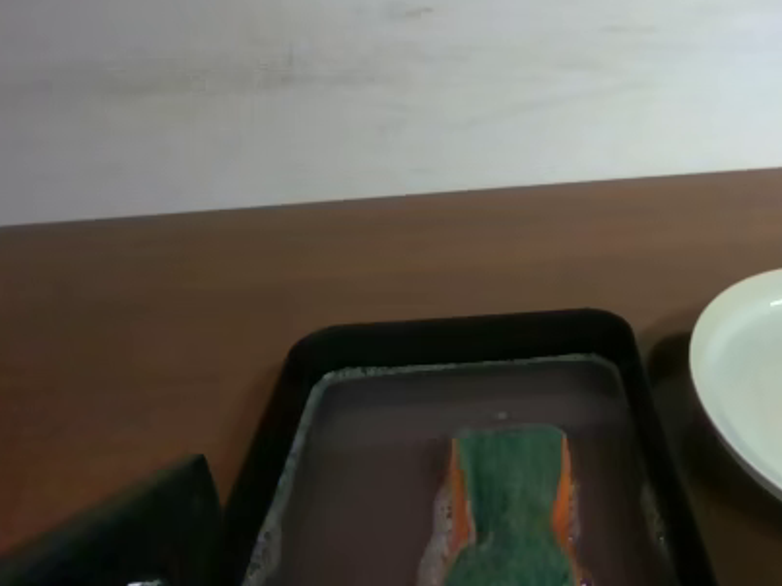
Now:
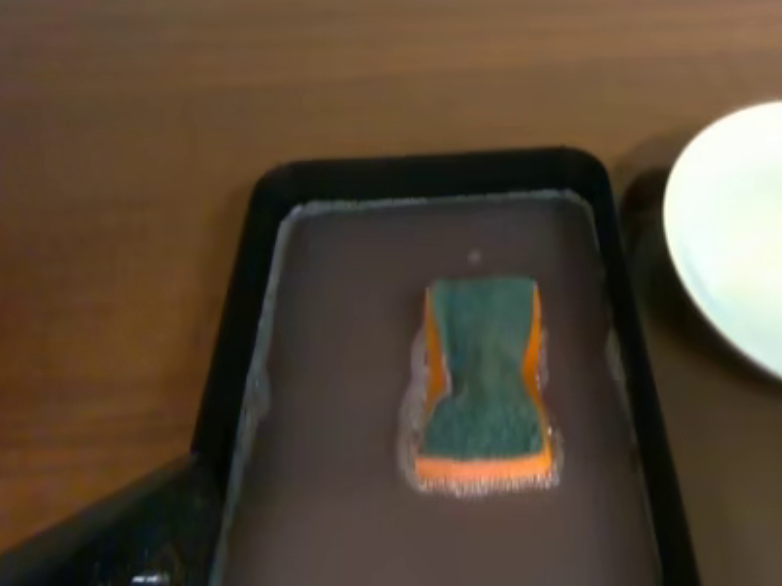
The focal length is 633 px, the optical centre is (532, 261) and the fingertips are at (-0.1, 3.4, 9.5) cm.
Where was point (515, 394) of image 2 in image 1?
[544, 541]
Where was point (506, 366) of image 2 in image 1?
[534, 511]
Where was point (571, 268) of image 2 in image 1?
[601, 424]
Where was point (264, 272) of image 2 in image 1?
[290, 433]
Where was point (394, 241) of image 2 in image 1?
[422, 402]
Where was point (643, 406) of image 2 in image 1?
[686, 555]
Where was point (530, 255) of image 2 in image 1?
[558, 412]
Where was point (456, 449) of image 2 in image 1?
out of view
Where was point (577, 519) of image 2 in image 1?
out of view
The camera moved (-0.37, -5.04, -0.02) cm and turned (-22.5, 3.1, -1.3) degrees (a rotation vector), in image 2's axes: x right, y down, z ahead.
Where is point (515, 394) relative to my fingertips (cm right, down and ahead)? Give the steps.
In image 1: (544, 541)
Lens distortion: small
Corrected for the turn = (544, 541) rotated by (22.5, -3.1, 1.3) degrees = (507, 276)
Disparity in y = 276 - 394 = -118 px
Pixels from centre = 276 - 261 = 15 px
Depth = (focal length · move down - pixels from centre · move ahead) / disparity = (633 · (-5.04) - 15 · (-0.02)) / (-118) = (-3190.32 - (-0.3)) / (-118) = -3190.02 / (-118) = 27.0 cm
Right of the camera = (x - centre x) · depth / focal length = (515 - 532) · 27.0 / 633 = -0.7 cm
Down from the camera = (y - centre y) · depth / focal length = (394 - 261) · 27.0 / 633 = 5.7 cm
From the fingertips = (right, down, depth) - fingertips = (-0.7, 5.7, 27.0) - (-0.1, 3.4, 9.5) = (-0.6, 2.3, 17.5) cm
Is that point where the fingertips would close? no
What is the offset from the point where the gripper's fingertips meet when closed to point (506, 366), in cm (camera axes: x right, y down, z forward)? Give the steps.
In image 1: (534, 511)
Lens distortion: small
Corrected for the turn = (534, 511) rotated by (22.5, -3.1, 1.3) degrees = (498, 250)
Disparity in y = 250 - 366 = -116 px
Pixels from centre = 250 - 261 = -11 px
Depth = (focal length · move down - pixels from centre · move ahead) / disparity = (633 · (-5.04) - (-11) · (-0.02)) / (-116) = (-3190.32 - 0.22) / (-116) = -3190.54 / (-116) = 27.5 cm
Right of the camera = (x - centre x) · depth / focal length = (506 - 532) · 27.5 / 633 = -1.1 cm
Down from the camera = (y - centre y) · depth / focal length = (366 - 261) · 27.5 / 633 = 4.6 cm
From the fingertips = (right, down, depth) - fingertips = (-1.1, 4.6, 27.5) - (-0.1, 3.4, 9.5) = (-1.0, 1.2, 18.0) cm
Is that point where the fingertips would close? no
